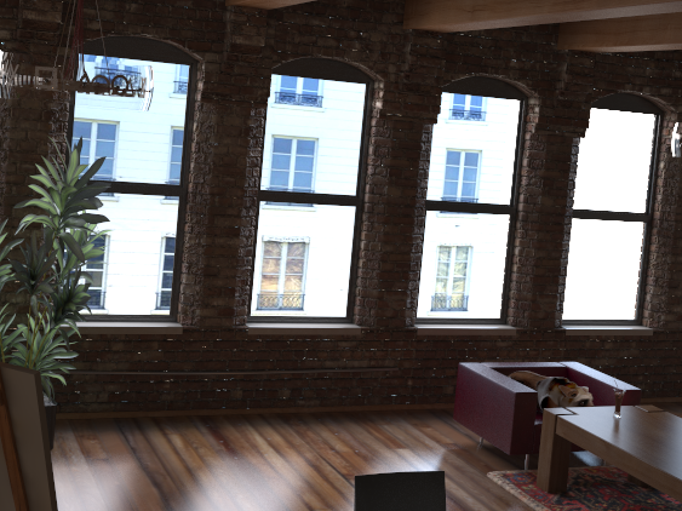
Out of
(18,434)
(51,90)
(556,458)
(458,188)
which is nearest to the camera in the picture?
(18,434)

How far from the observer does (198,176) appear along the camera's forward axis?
8.18m

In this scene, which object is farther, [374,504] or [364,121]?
[364,121]

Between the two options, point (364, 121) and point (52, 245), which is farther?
point (364, 121)

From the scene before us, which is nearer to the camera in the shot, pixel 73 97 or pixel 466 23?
pixel 73 97

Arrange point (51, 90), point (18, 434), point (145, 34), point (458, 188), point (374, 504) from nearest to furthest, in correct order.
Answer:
point (18, 434) < point (374, 504) < point (51, 90) < point (145, 34) < point (458, 188)

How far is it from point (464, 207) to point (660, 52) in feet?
7.59

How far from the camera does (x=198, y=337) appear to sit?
8321 mm

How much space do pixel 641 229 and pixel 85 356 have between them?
512 cm

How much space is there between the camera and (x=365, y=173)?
8784 mm

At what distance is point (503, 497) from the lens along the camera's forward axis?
23.3 feet

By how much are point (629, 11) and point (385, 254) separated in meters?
3.39

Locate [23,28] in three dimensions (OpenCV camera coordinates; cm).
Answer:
(-217, -156, 736)

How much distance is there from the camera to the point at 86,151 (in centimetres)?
800

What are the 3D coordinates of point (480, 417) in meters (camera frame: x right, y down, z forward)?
(1.02, 1.17, 7.90)

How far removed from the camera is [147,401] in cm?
826

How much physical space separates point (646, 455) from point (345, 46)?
12.7ft

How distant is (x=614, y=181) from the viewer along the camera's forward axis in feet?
31.9

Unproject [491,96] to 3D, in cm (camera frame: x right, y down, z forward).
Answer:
(130, -137, 914)

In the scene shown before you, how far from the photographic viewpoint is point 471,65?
8.77 metres

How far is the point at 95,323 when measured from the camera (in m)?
8.09

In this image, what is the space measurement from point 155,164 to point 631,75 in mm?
4261

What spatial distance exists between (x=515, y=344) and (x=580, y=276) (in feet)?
3.12
